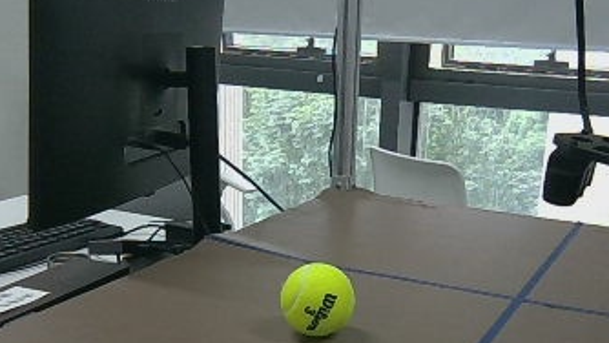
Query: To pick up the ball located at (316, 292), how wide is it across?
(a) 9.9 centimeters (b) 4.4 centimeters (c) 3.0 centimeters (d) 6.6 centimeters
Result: d
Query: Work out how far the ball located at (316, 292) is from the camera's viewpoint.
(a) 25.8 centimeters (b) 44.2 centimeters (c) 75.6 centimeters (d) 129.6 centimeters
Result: c
